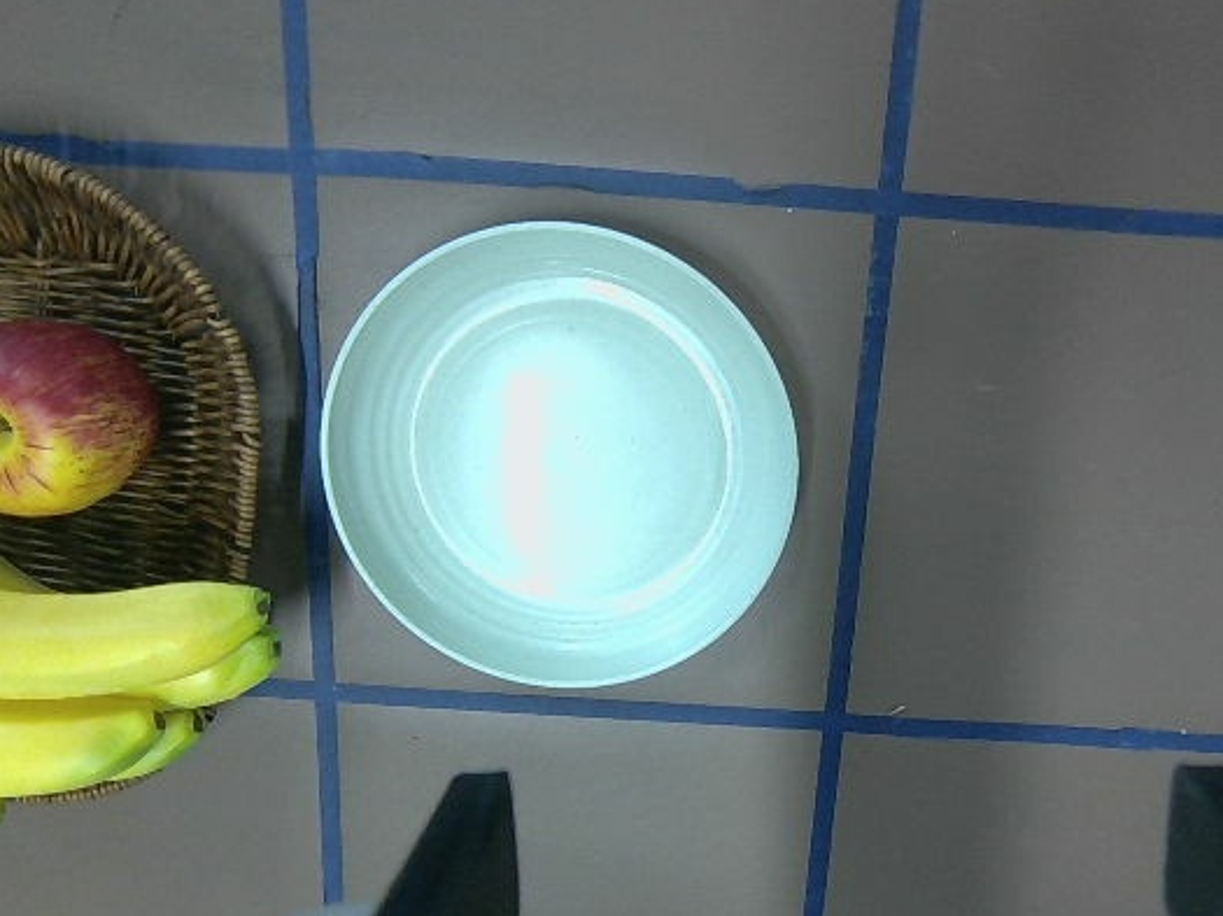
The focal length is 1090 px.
the plate est. width:
0.196 meters
